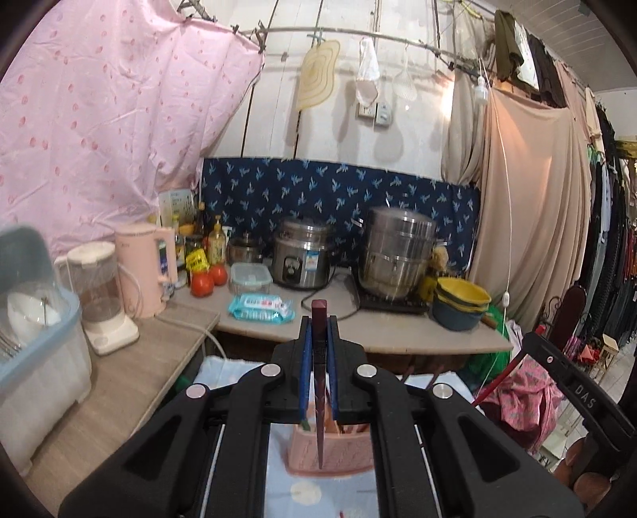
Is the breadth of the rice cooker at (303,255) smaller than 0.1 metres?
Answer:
No.
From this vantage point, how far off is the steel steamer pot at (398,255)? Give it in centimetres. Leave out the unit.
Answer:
81.9
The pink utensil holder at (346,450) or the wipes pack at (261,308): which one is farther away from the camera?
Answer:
wipes pack
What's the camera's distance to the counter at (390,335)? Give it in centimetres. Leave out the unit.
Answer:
73.6
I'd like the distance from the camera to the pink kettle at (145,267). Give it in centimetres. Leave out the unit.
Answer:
52.6
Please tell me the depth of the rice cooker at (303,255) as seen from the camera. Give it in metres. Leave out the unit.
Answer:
0.908
